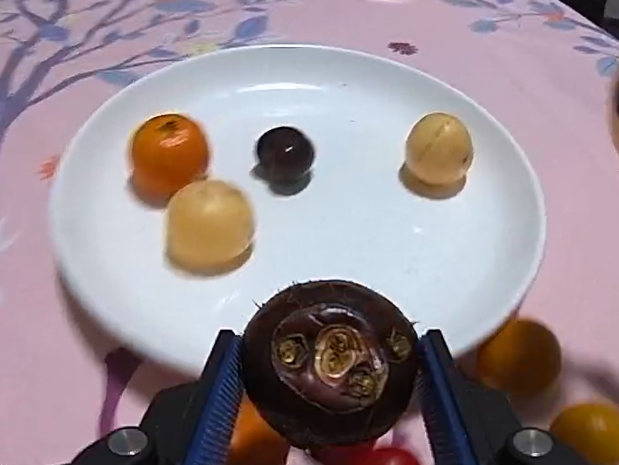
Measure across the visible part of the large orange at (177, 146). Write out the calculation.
Real size ~ 4.4 cm
Edges: (132, 175), (202, 131)
Size in pixels = sqrt((202 - 132)**2 + (175 - 131)**2) = 83 px
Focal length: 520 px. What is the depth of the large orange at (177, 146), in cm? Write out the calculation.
Depth = focal length * real size / size in pixels = 520 * 4.4 / 83 = 27.6 cm
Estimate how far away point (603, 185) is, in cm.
32.3
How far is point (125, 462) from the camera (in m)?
0.070
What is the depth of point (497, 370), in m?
0.198
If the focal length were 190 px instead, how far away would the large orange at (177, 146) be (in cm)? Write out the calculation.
Depth = focal length * real size / size in pixels = 190 * 4.4 / 83 = 10.1 cm
